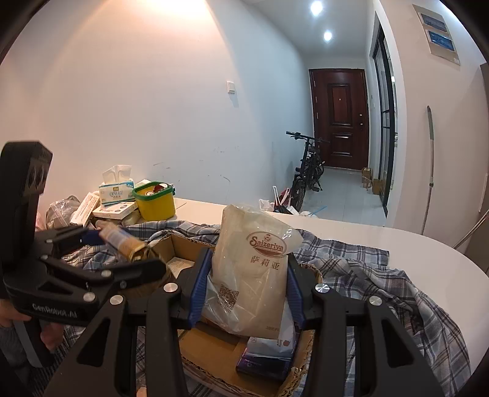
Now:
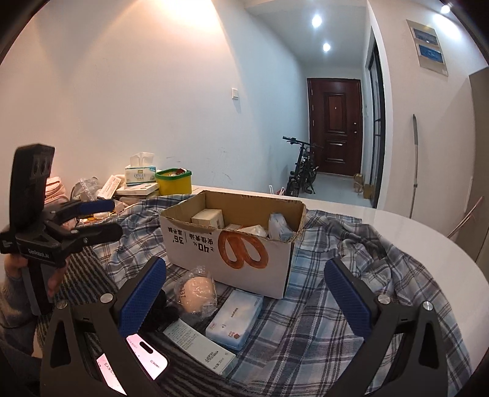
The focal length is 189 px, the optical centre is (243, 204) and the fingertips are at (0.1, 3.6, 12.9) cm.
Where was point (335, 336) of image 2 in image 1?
out of view
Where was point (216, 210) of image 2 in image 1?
[188, 261]
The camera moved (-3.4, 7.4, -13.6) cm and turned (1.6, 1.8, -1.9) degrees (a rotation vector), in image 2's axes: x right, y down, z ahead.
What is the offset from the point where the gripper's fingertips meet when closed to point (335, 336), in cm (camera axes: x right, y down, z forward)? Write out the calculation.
Match in image 1: out of view, so can't triangulate
Depth ≈ 15.8 cm
Right of the camera ≈ 10.6 cm
Down from the camera ≈ 15.2 cm
Offset = (right, down, depth) - fingertips = (10.6, 15.2, 15.8) - (0.1, 3.6, 12.9) = (10.5, 11.6, 2.9) cm
Is that point where the fingertips would close? no
